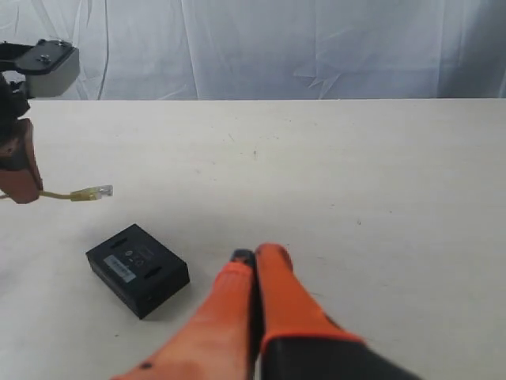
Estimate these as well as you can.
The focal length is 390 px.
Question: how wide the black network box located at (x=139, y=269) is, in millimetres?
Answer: 56

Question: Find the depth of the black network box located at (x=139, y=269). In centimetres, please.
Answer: 34.1

